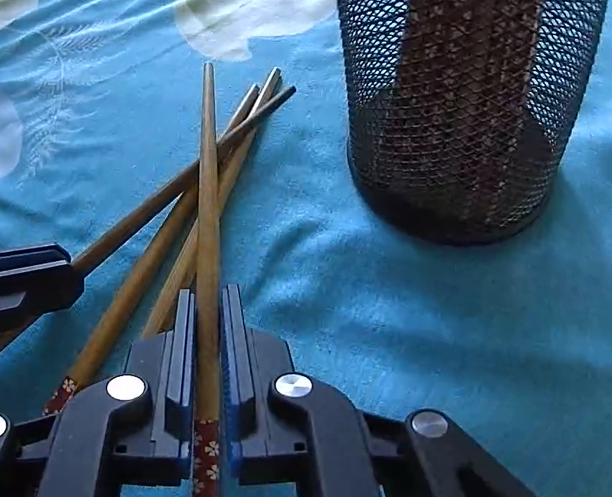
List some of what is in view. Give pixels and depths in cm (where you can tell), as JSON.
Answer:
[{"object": "black mesh cup", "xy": [467, 71]}, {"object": "red floral handle", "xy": [206, 488], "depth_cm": 9.9}, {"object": "plain dark chopstick", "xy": [144, 211], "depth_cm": 15.2}]

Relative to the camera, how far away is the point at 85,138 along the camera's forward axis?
0.628 ft

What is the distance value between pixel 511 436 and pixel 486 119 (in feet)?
0.28

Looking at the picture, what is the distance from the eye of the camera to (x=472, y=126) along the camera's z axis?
0.11 m

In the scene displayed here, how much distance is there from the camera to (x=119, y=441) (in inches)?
2.70

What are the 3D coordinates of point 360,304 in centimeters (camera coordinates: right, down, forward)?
(1.7, 1.7, 13.4)

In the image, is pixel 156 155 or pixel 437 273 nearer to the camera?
pixel 437 273

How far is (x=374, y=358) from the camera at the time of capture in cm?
12.4

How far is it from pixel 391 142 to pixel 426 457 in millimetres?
89

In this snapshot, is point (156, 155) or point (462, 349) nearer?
point (462, 349)

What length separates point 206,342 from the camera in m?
0.11

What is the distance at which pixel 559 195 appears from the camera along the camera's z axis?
5.71 inches

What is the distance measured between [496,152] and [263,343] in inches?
3.07

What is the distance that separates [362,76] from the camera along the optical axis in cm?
11.9

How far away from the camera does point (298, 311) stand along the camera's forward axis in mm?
135

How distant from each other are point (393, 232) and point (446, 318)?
0.04 metres

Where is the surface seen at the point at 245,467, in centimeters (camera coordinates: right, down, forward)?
(-0.9, 4.0, 7.2)

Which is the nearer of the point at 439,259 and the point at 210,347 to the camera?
the point at 210,347
